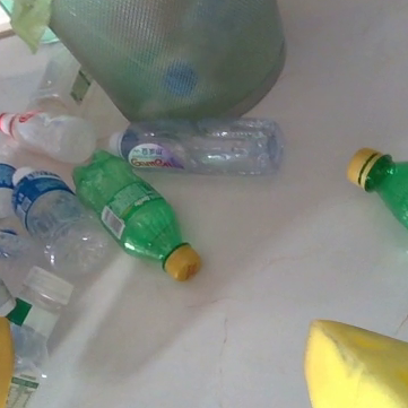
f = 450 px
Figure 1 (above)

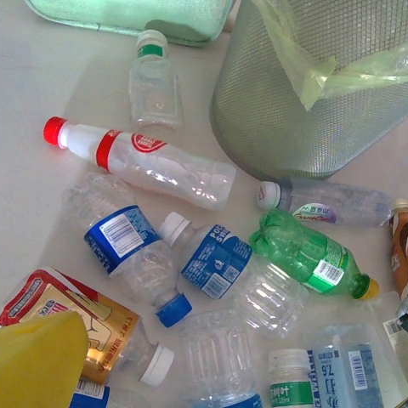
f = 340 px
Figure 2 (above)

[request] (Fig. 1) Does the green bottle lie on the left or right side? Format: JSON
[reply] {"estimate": "left"}
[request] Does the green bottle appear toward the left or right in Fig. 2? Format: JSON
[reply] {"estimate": "right"}
